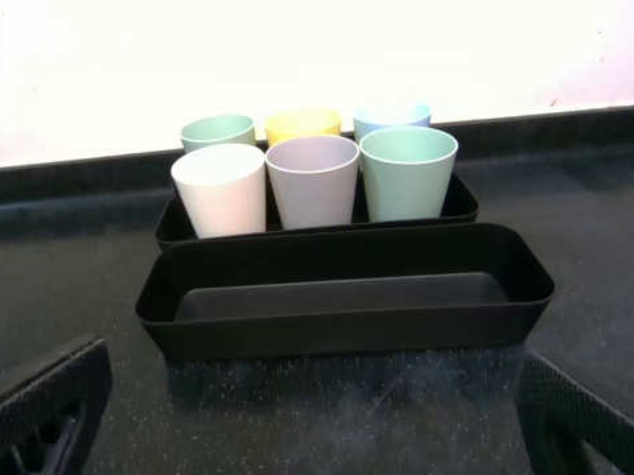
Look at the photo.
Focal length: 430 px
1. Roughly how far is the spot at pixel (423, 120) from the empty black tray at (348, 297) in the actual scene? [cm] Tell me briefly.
From the spot at pixel (423, 120) to the empty black tray at (348, 297) it is 18.0cm.
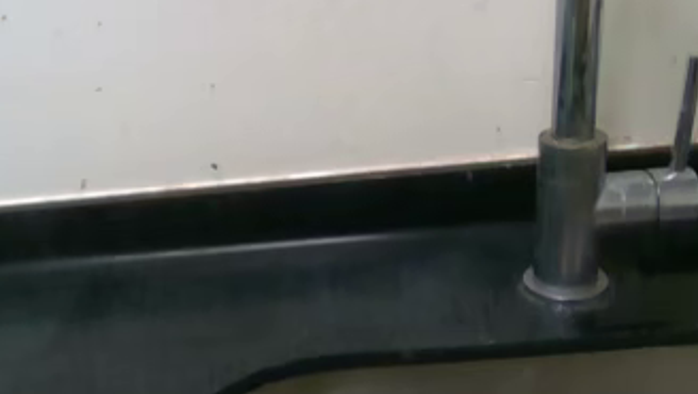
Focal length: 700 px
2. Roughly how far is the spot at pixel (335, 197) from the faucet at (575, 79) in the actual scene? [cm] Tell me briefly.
From the spot at pixel (335, 197) to the faucet at (575, 79) it is 18.6cm.
